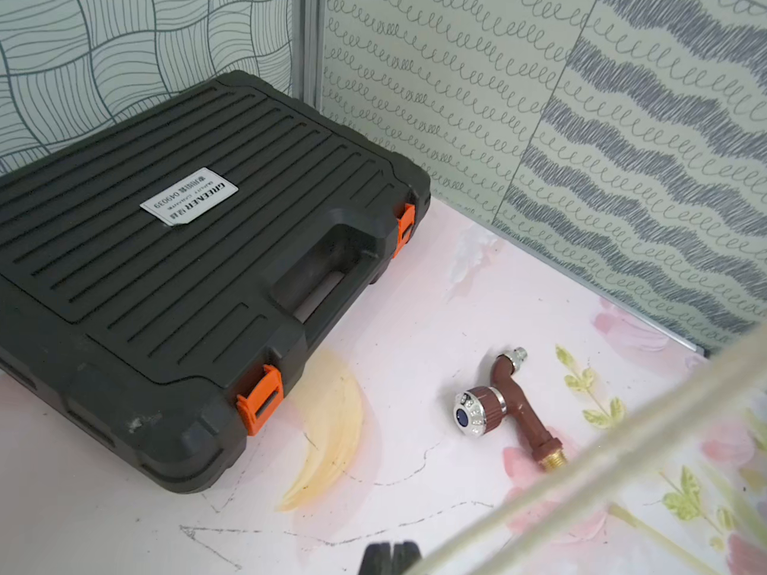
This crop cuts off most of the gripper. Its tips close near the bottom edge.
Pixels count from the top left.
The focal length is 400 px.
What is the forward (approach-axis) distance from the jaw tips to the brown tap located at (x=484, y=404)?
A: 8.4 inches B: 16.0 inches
A
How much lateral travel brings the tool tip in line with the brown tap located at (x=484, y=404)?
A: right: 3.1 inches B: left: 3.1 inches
A
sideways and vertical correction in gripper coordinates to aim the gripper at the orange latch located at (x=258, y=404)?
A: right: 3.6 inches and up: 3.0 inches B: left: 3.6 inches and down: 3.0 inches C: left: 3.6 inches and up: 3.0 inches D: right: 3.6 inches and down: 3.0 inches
B
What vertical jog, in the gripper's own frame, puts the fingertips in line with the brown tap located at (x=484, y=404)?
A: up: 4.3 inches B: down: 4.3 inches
B
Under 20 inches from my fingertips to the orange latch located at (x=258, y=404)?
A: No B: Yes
B
